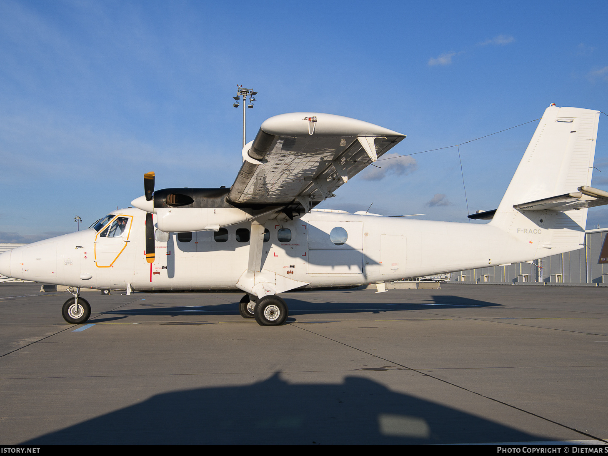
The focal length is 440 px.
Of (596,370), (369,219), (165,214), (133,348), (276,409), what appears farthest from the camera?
(369,219)

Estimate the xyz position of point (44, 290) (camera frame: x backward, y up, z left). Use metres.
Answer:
(-33.16, -4.68, 19.51)

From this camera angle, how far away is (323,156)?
773 centimetres

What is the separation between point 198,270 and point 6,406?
7229 mm

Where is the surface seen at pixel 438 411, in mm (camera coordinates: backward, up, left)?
(-4042, -1713, -1253)

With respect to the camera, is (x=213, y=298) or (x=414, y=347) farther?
(x=213, y=298)

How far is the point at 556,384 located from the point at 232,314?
1030cm

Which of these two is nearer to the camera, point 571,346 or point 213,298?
point 571,346

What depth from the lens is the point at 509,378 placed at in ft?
17.6

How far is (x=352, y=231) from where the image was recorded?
40.2 feet

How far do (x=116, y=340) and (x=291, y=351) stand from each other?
12.1 feet

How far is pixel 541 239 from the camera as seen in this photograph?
41.8 feet

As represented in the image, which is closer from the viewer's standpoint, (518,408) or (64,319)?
(518,408)

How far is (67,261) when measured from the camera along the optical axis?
11.1 m

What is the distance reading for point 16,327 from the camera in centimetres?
1053

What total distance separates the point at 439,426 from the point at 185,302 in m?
18.6

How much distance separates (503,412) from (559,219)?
34.7 ft

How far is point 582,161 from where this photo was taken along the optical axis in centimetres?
1262

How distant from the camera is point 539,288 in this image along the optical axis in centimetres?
3928

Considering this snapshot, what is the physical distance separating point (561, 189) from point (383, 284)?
5.93m

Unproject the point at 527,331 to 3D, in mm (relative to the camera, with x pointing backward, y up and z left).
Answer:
(-9626, -2310, -4987)

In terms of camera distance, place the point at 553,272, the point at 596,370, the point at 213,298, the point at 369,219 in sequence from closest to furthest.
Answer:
1. the point at 596,370
2. the point at 369,219
3. the point at 213,298
4. the point at 553,272

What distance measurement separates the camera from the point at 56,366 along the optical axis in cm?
614
